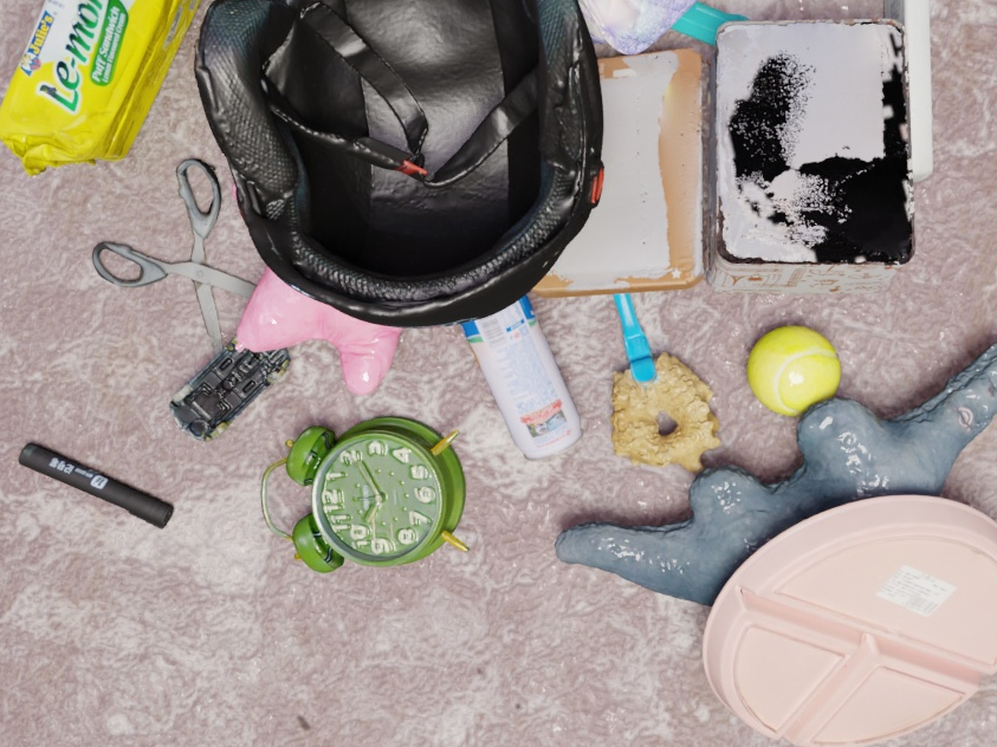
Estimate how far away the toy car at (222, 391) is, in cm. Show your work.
Opposite edges: (192, 436), (285, 349)
True size ≈ 10.0 cm
Size in pixels = sqrt((285 - 192)^2 + (436 - 349)^2) = 127 px
Focal length ≈ 1090 px
Depth = focal length * true size / size in pixels = 1090 * 10.0 / 127 = 85.8 cm
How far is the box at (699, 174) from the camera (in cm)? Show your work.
Opposite edges: (553, 266), (898, 266)
True size ≈ 24.0 cm
Size in pixels = 898 - 553 = 345 px
Depth = focal length * true size / size in pixels = 1090 * 24.0 / 345 = 75.8 cm
